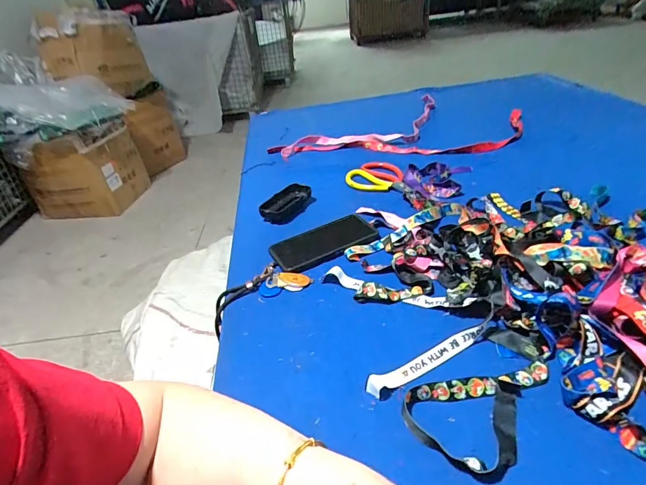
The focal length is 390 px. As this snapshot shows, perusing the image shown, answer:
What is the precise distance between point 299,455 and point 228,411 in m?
0.079

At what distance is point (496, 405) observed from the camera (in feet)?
1.210

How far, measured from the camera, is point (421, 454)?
0.336 m

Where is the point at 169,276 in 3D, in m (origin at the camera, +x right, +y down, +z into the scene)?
(-0.527, 0.118, 1.330)

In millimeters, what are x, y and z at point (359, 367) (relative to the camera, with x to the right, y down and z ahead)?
(40, 135, 418)

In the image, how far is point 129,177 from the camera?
2.281 meters

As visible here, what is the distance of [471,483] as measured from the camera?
1.035 feet

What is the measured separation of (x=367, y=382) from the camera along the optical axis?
396 millimetres

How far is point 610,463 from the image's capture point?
31.9 centimetres

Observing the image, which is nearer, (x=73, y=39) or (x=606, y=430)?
(x=606, y=430)

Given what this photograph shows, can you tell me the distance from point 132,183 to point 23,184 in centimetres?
55.6

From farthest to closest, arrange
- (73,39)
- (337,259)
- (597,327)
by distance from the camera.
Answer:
(73,39)
(337,259)
(597,327)

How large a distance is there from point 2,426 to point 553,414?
0.415 metres

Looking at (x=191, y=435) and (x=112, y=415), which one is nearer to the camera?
(x=112, y=415)

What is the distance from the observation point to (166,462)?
299 millimetres

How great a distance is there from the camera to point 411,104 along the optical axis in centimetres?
127.9

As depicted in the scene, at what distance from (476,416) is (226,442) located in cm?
22.6

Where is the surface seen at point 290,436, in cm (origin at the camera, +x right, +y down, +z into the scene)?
(-2.5, 15.0, 30.0)

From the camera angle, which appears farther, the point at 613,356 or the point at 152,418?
the point at 613,356

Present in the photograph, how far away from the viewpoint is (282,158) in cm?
90.5

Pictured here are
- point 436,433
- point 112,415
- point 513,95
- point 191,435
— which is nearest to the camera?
point 112,415

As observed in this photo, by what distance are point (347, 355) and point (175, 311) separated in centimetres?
85.6

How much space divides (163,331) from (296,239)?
710 millimetres
